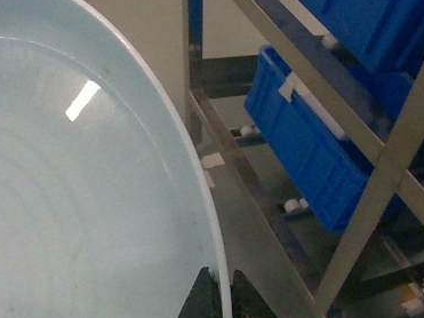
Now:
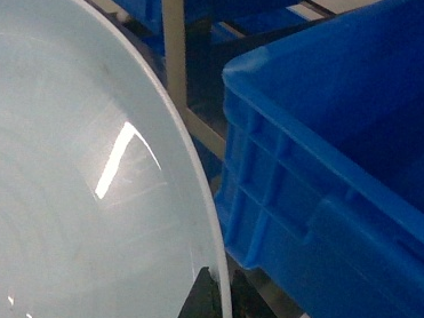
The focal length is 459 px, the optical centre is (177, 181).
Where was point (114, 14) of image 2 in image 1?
[320, 37]
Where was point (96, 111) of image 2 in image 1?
moved
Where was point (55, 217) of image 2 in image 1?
moved
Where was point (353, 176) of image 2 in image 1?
out of view
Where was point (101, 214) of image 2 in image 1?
moved
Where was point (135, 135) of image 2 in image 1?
moved
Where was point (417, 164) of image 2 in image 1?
out of view
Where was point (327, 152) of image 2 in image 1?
out of view
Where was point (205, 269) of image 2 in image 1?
on the gripper
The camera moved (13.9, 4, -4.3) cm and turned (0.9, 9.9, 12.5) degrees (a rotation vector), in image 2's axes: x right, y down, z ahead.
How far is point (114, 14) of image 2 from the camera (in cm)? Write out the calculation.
Same point in image 1: (320, 37)
Lens distortion: small
With the camera's turn undone = (320, 37) rotated by (-0.9, -9.9, -12.5) degrees = (205, 31)
Disparity in x = 205 - 114 = 91 px
Pixels from centre = 205 - 177 = 28 px
Depth = (focal length * move right - pixels from centre * move ahead) / disparity = (459 * 13.9 - 28 * (-4.3)) / 91 = (6380.1 - (-120.4)) / 91 = 6500.5 / 91 = 71.4 cm
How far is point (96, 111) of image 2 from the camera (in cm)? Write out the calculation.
Same point in image 1: it moved, so can't triangulate
Estimated depth ≈ 11.7 cm
